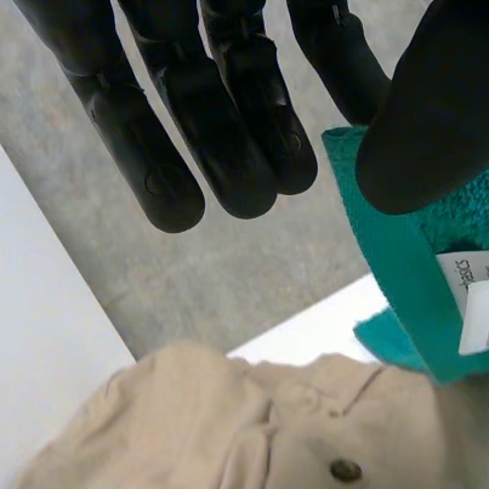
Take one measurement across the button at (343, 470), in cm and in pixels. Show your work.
True size ≈ 1.6 cm
Opposite edges: (328, 467), (360, 475)
Size in the image = sqrt((360 - 328)^2 + (475 - 467)^2) = 33 px
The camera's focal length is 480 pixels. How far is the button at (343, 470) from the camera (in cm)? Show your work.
Depth = focal length * true size / size in the image = 480 * 1.6 / 33 = 23.3 cm
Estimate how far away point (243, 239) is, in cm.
62.3
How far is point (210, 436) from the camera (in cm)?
30.4
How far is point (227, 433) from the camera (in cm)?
30.3
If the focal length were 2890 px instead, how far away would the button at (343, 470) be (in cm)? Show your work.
Depth = focal length * true size / size in the image = 2890 * 1.6 / 33 = 140.1 cm
